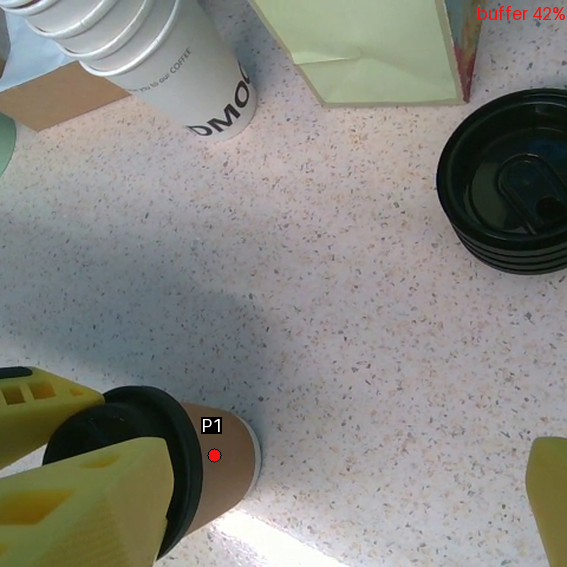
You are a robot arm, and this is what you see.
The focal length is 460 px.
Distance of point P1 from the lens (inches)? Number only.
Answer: 9.4
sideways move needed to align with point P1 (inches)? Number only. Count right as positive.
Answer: -2.7
